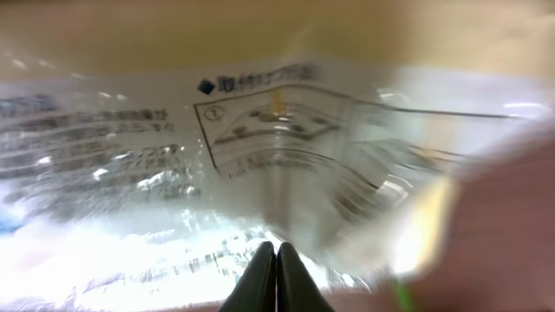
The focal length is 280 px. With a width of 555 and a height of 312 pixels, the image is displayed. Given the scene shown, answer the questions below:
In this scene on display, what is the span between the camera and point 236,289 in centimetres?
6.3

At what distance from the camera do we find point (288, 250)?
84mm

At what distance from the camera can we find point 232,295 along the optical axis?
0.06 metres
